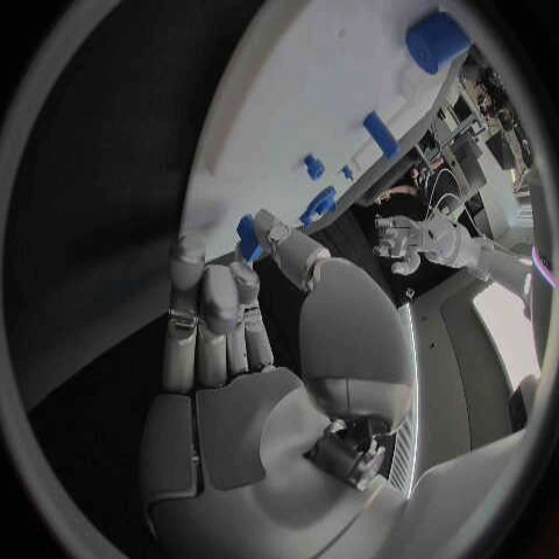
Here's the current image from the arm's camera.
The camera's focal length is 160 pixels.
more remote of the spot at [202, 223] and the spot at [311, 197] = The spot at [311, 197].
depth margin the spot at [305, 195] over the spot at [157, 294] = 0.054 m.
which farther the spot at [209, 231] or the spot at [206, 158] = The spot at [209, 231].
